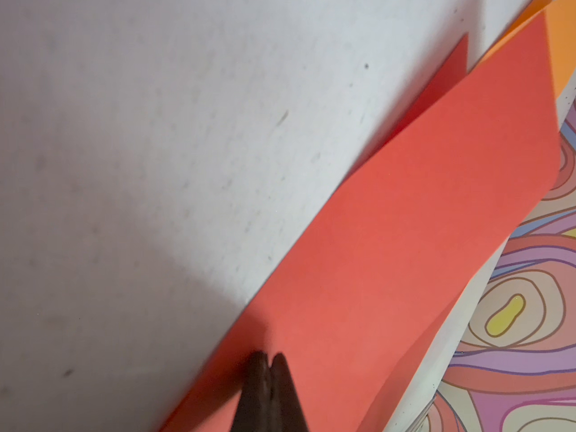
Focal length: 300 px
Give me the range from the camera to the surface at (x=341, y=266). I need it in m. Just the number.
0.105
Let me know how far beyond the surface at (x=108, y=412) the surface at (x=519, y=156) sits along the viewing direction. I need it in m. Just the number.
0.091
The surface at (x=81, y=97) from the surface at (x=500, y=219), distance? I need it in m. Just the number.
0.198
